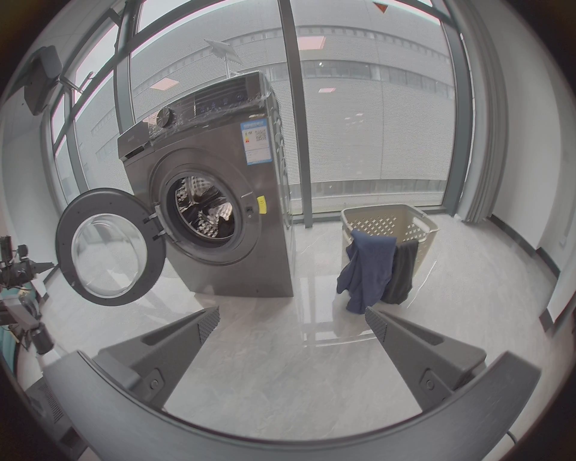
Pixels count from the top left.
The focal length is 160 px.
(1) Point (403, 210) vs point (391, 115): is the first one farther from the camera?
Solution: No
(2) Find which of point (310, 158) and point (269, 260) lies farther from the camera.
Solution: Point (310, 158)
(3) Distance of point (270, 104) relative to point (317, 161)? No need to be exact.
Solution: 33 in
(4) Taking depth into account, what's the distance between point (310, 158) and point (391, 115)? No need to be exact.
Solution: 28 in
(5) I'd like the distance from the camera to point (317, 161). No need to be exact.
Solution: 44 in
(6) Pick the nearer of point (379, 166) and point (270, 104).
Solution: Point (270, 104)
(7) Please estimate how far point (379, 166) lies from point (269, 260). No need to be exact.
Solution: 45 in
